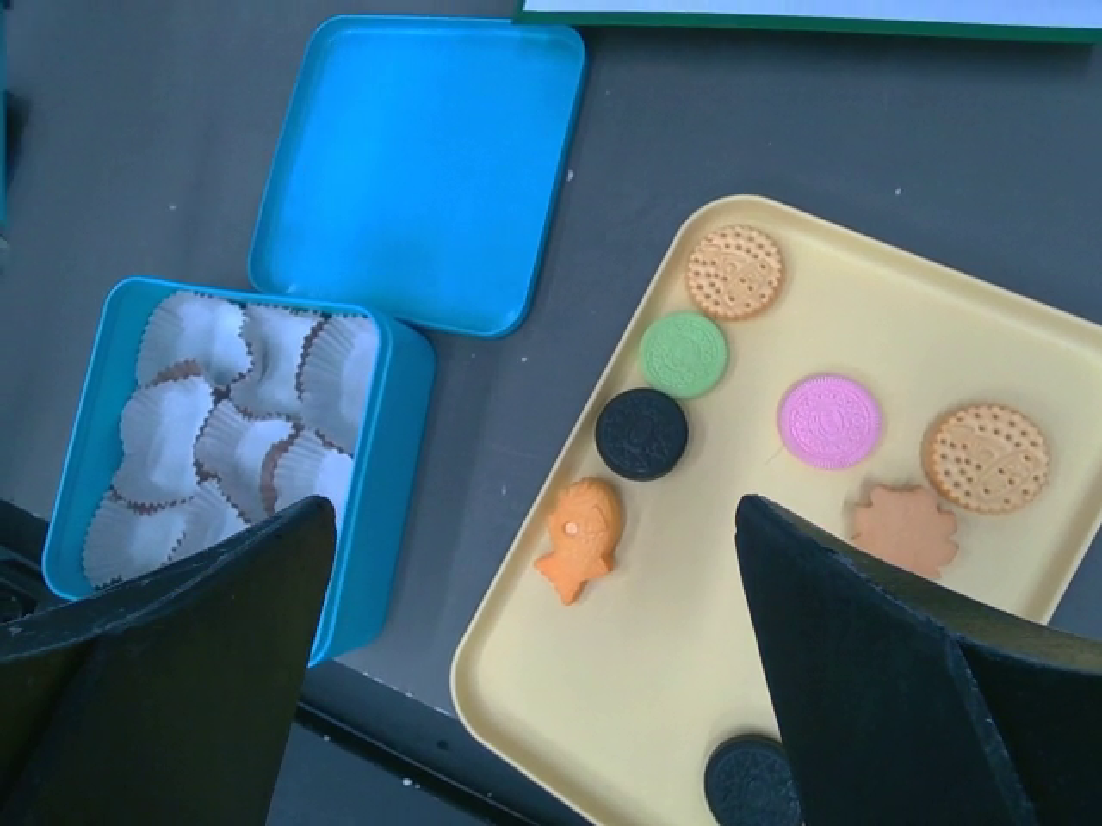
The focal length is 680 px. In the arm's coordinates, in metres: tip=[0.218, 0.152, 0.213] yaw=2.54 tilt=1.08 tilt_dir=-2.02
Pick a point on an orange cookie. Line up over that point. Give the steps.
Orange cookie: at (985, 455)
Spot straight below the gripper: (645, 529)
Gap right in the picture ≈ 0.152 m
Gap up in the picture ≈ 0.031 m
Picture right, in the arm's axes = (cos(yaw), sin(yaw)) = (cos(2.54), sin(2.54)) = (-0.824, 0.566)
Picture up, in the arm's axes = (-sin(yaw), cos(yaw)) = (-0.566, -0.824)
Move = gap right · picture right + gap up · picture up = 0.152 · (-0.824, 0.566) + 0.031 · (-0.566, -0.824) = (-0.143, 0.060) m
Goal = tip + move = (0.218, 0.152) + (-0.143, 0.060) = (0.075, 0.212) m
Length of the move = √((-0.143)² + 0.060²) = 0.155 m
Lined up before moving (within 0.02 m)? 0.155 ≥ 0.02, so no
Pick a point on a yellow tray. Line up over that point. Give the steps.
Yellow tray: at (606, 696)
Spot straight below the gripper: (645, 529)
Gap right in the picture ≈ -0.022 m
Gap up in the picture ≈ -0.082 m
Picture right, in the arm's axes = (cos(yaw), sin(yaw)) = (cos(2.54), sin(2.54)) = (-0.824, 0.566)
Picture up, in the arm's axes = (-sin(yaw), cos(yaw)) = (-0.566, -0.824)
Move = gap right · picture right + gap up · picture up = -0.022 · (-0.824, 0.566) + (-0.082) · (-0.566, -0.824) = (0.065, 0.055) m
Goal = tip + move = (0.218, 0.152) + (0.065, 0.055) = (0.283, 0.207) m
Length of the move = √(0.065² + 0.055²) = 0.085 m
Lined up before moving (within 0.02 m)? 0.085 ≥ 0.02, so no
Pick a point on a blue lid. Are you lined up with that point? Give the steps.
Blue lid: at (415, 176)
Spot straight below the gripper: (645, 529)
Gap right in the picture ≈ -0.131 m
Gap up in the picture ≈ 0.208 m
Picture right, in the arm's axes = (cos(yaw), sin(yaw)) = (cos(2.54), sin(2.54)) = (-0.824, 0.566)
Picture up, in the arm's axes = (-sin(yaw), cos(yaw)) = (-0.566, -0.824)
Move = gap right · picture right + gap up · picture up = -0.131 · (-0.824, 0.566) + 0.208 · (-0.566, -0.824) = (-0.010, -0.246) m
Goal = tip + move = (0.218, 0.152) + (-0.010, -0.246) = (0.208, -0.094) m
Length of the move = √((-0.010)² + (-0.246)²) = 0.246 m
Lined up (within 0.02 m)? 0.246 ≥ 0.02, so no
